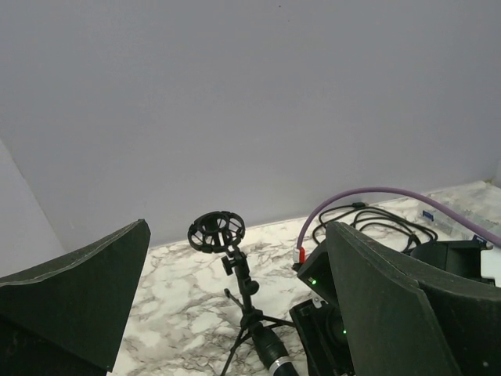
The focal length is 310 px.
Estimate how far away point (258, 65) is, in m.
0.615
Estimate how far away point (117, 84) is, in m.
0.585
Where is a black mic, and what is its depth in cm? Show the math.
Pixel: (270, 348)
Opposite edges: (259, 358), (284, 346)
Span in pixels = √((284 − 259)² + (358 − 346)²) = 28 px
Physical span ≈ 4.3 cm
Depth = focal length × physical span ÷ span in pixels = 310 × 4.3 ÷ 28 = 47.6 cm
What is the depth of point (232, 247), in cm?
47.8
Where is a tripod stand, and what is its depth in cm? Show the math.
Pixel: (218, 231)
Opposite edges: (224, 212), (259, 358)
Span in pixels = √((259 − 224)² + (358 − 212)²) = 150 px
Physical span ≈ 24.1 cm
Depth = focal length × physical span ÷ span in pixels = 310 × 24.1 ÷ 150 = 49.8 cm
